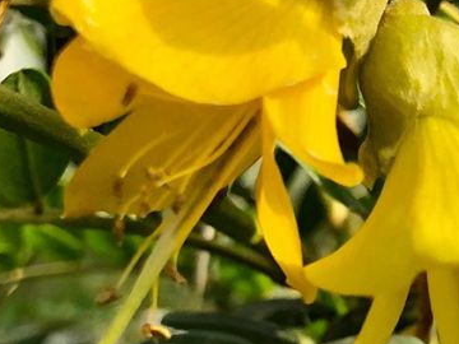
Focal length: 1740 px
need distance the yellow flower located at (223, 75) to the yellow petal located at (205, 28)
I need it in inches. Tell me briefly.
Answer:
0.2 inches or so.
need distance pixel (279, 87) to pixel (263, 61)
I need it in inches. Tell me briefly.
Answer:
0.1 inches or so.
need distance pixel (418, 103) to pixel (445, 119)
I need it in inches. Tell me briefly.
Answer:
0.1 inches or so.
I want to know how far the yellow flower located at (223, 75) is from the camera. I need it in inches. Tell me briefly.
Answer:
The yellow flower located at (223, 75) sits about 5.7 inches away.
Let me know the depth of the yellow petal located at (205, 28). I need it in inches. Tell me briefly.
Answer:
About 5.8 inches from the camera.
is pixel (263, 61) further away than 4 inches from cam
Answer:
yes
